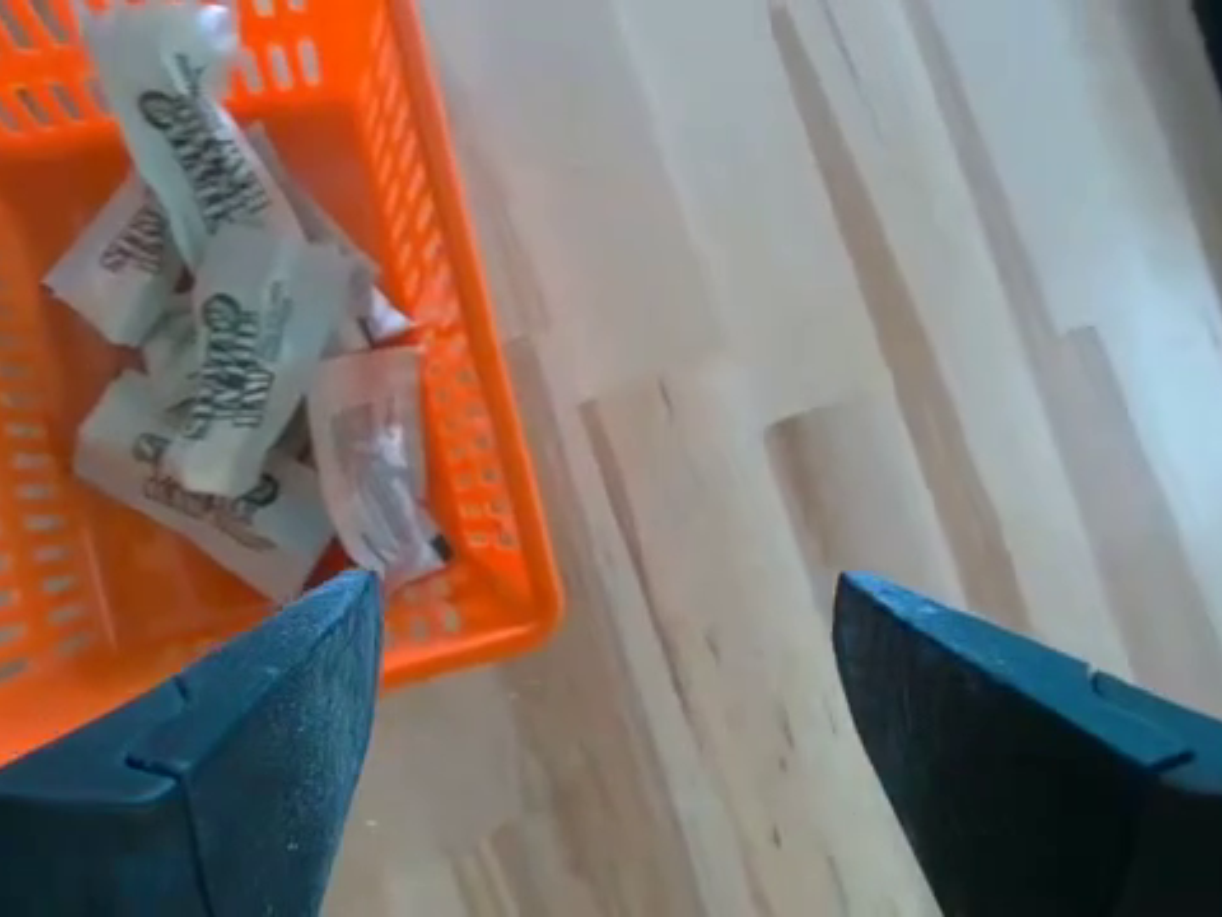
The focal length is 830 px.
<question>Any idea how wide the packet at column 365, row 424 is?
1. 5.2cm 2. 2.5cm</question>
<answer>2</answer>
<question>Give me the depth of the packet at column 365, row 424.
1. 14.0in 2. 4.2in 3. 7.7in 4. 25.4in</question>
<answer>3</answer>
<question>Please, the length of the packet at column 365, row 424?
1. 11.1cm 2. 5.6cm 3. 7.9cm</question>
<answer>2</answer>
